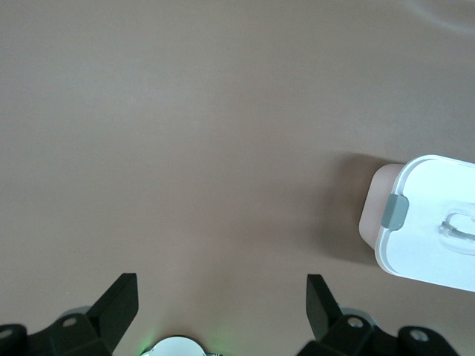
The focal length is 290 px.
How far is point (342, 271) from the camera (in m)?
0.709
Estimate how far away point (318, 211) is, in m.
0.682
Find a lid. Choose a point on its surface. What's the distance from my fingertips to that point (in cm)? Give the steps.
Where the fingertips would meet: at (221, 289), depth ≈ 16.4 cm
Lid: at (426, 239), depth ≈ 54.3 cm
Ahead = object depth - fingertip depth = 54.3 - 16.4 = 37.9 cm
Right of the fingertips ≈ 36.5 cm
Down from the fingertips ≈ 4.8 cm
Distance = √(ahead² + right² + down²) = √(37.9² + 36.5² + 4.8²) = 52.8 cm
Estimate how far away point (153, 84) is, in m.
0.616
